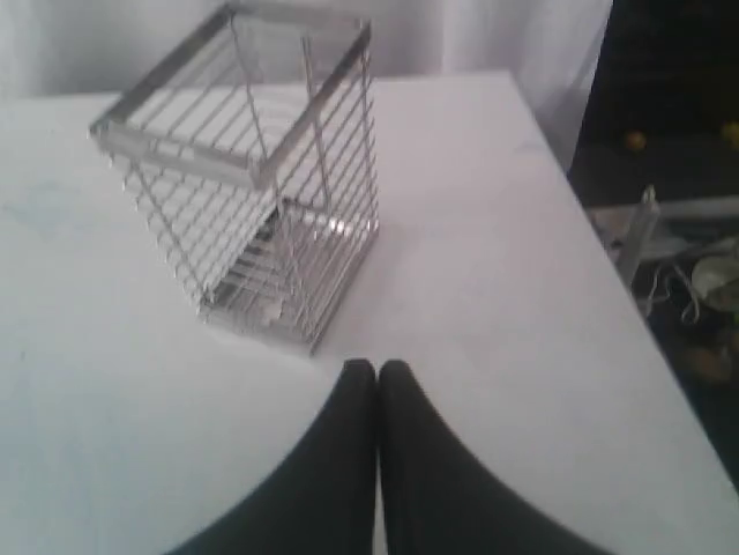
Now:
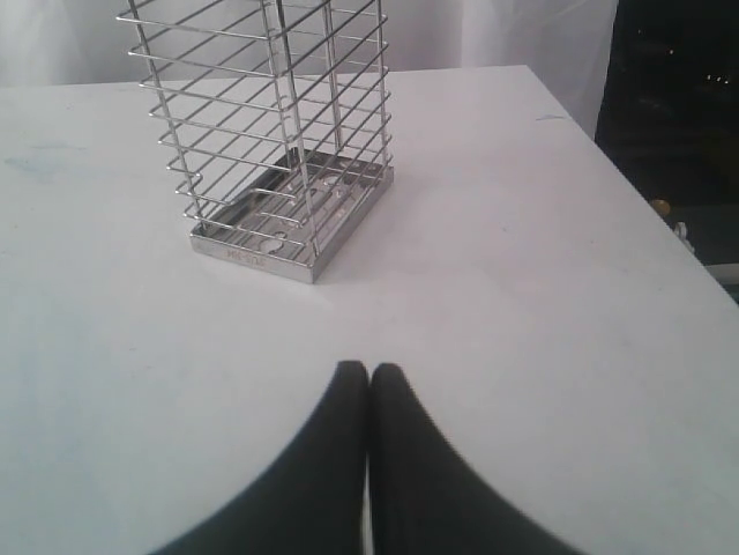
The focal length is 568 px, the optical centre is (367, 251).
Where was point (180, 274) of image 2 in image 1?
[190, 346]
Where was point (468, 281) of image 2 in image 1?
[446, 357]
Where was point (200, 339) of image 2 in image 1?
[216, 422]
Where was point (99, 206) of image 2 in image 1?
[104, 259]
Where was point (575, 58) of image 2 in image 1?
[555, 60]
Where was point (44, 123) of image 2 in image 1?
[30, 141]
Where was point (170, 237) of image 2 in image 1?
[176, 300]
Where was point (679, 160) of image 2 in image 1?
[653, 88]
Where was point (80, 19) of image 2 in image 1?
[54, 23]
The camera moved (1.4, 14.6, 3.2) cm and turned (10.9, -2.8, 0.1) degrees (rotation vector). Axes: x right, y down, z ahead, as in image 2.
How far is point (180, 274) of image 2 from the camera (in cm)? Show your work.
Same point in image 1: (190, 346)
Lens distortion: small
With the camera's turn undone = (190, 346) rotated by (-10.9, 2.8, -0.1) degrees = (212, 460)
Disparity in y = 460 - 274 = 186 px
Pixels from centre = 460 - 251 = 209 px
Depth = (focal length * move down - pixels from centre * move ahead) / disparity = (568 * 14.6 - 209 * 3.2) / 186 = (8292.8 - 668.8) / 186 = 7624 / 186 = 41.0 cm
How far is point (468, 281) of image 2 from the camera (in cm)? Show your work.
Same point in image 1: (446, 357)
Lens distortion: small
With the camera's turn undone = (446, 357) rotated by (-10.9, 2.8, -0.1) degrees = (480, 476)
Disparity in y = 476 - 281 = 195 px
Pixels from centre = 476 - 251 = 225 px
Depth = (focal length * move down - pixels from centre * move ahead) / disparity = (568 * 14.6 - 225 * 3.2) / 195 = (8292.8 - 720) / 195 = 7572.8 / 195 = 38.8 cm
